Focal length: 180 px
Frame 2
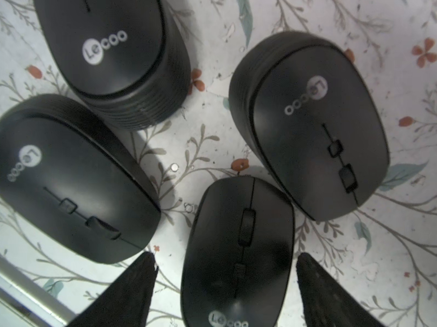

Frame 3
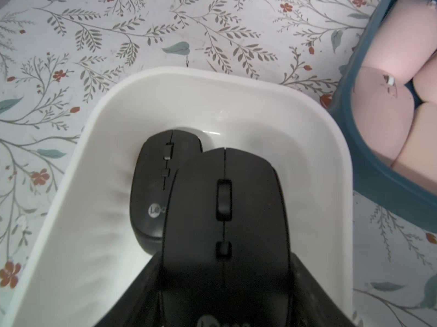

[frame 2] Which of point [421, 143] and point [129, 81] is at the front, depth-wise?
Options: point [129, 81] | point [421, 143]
point [129, 81]
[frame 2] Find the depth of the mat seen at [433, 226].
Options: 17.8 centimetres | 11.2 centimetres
11.2 centimetres
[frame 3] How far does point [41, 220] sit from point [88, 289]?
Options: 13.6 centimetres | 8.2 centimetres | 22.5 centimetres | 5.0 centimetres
8.2 centimetres
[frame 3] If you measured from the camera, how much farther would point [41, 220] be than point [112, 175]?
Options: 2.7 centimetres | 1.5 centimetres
2.7 centimetres
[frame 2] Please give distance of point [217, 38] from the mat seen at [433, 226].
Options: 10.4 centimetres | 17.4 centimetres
17.4 centimetres
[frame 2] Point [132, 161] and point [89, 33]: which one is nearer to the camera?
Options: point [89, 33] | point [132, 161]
point [89, 33]
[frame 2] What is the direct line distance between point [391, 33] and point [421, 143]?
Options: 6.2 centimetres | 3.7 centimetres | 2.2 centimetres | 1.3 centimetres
6.2 centimetres
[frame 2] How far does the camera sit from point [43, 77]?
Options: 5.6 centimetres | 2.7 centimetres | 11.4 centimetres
11.4 centimetres
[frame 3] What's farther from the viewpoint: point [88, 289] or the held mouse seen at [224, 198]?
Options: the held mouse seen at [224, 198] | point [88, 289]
point [88, 289]
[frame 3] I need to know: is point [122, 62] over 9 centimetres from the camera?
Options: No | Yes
Yes
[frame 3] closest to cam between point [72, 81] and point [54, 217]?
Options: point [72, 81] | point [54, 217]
point [54, 217]
